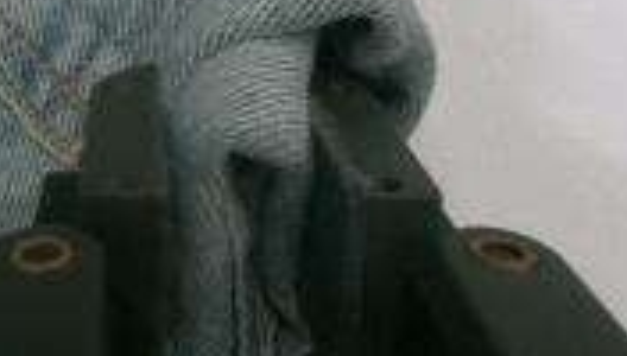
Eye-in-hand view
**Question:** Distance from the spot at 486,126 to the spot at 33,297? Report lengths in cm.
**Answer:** About 9.9cm

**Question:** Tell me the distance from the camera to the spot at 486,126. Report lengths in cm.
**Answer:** About 14.4cm

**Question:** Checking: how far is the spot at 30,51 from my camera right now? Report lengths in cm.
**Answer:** About 10.4cm

